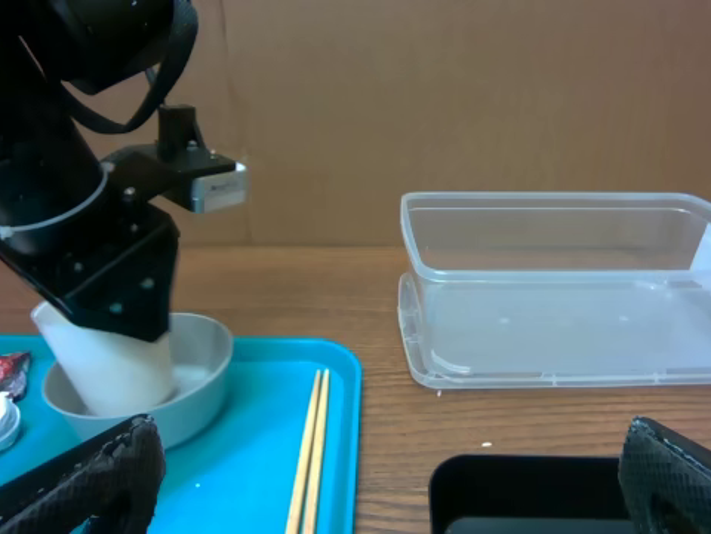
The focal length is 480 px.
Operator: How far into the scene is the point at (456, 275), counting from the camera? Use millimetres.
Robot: 341 mm
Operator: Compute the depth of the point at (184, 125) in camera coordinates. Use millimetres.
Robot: 310 mm
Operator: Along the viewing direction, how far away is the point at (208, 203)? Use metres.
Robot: 0.304 m
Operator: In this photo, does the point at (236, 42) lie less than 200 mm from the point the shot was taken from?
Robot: No
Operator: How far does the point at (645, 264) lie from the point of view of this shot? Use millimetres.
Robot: 513 mm
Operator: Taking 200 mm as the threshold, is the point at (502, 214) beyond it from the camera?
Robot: Yes
